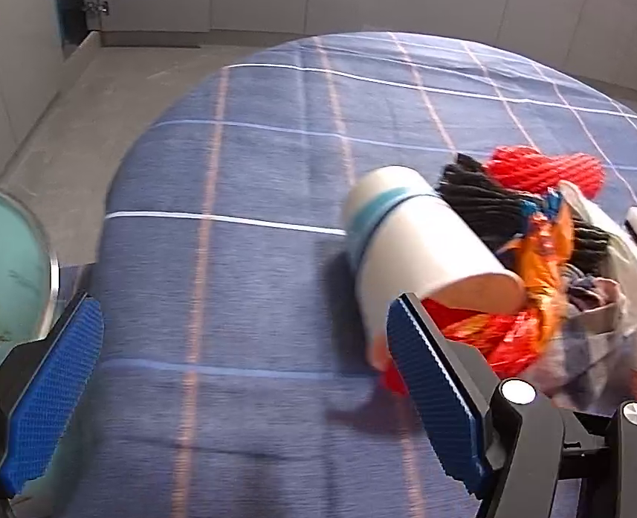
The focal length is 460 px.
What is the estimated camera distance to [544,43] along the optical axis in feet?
5.776

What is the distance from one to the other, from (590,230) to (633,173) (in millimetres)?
207

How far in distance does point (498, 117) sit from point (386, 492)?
13.42 inches

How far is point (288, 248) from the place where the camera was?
0.243 meters

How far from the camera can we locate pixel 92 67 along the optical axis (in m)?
1.473

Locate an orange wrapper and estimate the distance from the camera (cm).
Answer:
(541, 259), 20.4 cm

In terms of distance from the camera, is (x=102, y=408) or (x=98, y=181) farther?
(x=98, y=181)

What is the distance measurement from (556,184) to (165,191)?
0.845 ft

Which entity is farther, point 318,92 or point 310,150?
point 318,92

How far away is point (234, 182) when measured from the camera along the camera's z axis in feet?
0.878

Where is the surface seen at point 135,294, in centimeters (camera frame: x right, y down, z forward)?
(-8.4, 1.8, 20.3)

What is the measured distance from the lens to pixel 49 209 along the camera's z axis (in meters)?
0.998

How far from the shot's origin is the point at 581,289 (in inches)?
8.10

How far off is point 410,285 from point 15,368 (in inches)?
5.49

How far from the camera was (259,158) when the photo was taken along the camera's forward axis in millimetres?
287

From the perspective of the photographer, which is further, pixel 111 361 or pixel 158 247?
pixel 158 247

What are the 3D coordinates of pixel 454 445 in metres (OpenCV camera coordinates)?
(0.026, 0.036, 0.080)

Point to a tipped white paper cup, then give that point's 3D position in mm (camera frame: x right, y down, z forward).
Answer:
[422, 251], at (42, -2, 183)

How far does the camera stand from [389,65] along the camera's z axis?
41.0 cm
